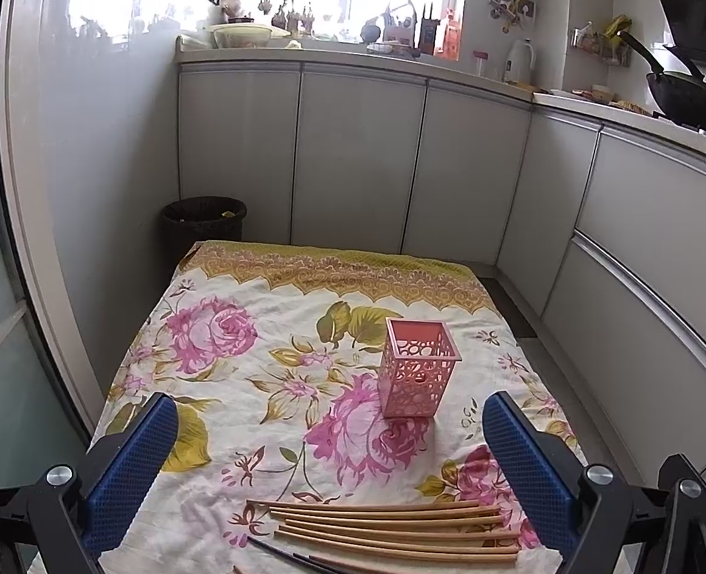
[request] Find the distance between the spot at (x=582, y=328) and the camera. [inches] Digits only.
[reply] 35.6
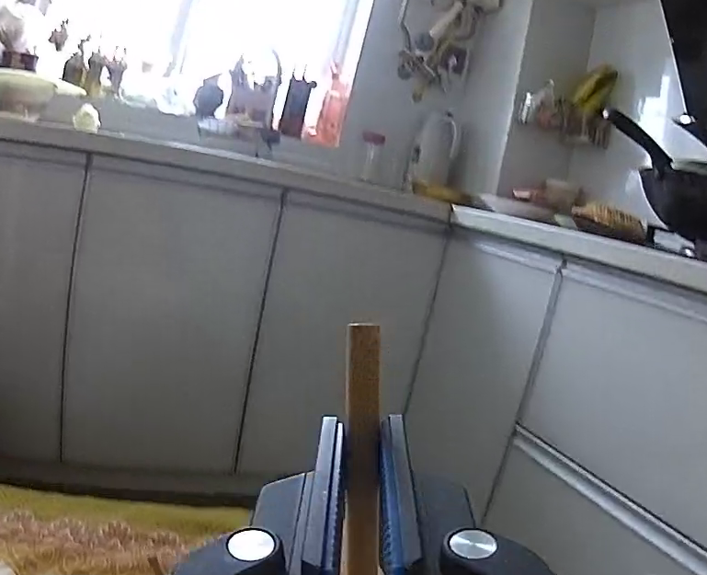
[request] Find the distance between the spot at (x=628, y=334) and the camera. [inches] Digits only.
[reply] 31.9
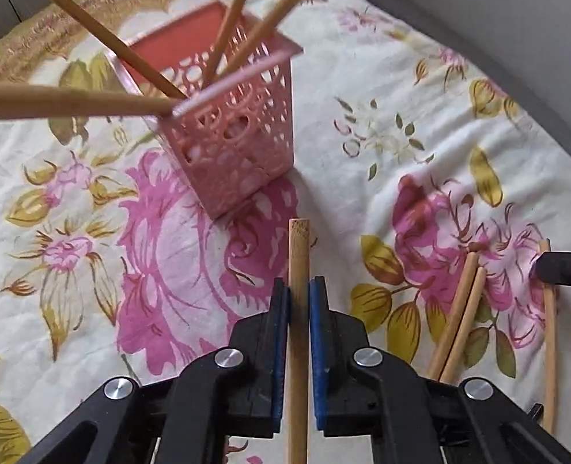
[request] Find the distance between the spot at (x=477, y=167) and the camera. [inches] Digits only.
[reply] 9.0
